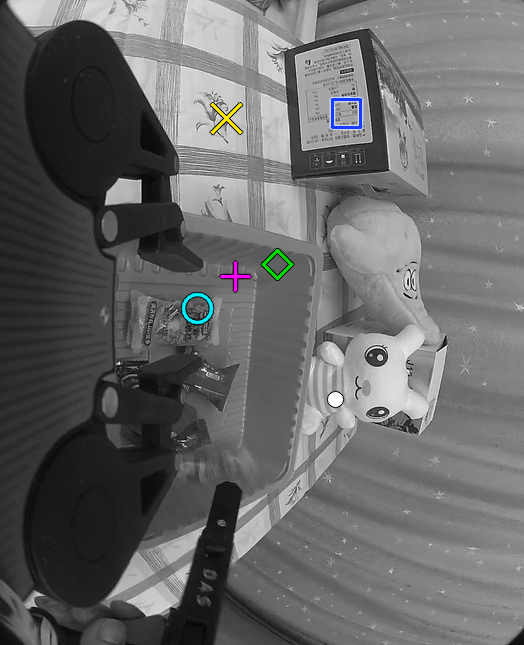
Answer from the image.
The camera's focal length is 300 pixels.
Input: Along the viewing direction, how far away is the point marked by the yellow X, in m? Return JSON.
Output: {"result_m": 0.260}
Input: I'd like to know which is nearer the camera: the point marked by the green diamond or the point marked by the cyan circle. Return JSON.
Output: {"result": "point marked by the cyan circle"}
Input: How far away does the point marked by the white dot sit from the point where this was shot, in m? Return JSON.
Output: {"result_m": 0.371}
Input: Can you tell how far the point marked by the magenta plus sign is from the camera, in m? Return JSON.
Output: {"result_m": 0.304}
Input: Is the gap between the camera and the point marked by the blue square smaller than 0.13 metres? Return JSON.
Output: {"result": false}
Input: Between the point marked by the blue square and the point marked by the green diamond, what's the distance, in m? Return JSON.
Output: {"result_m": 0.200}
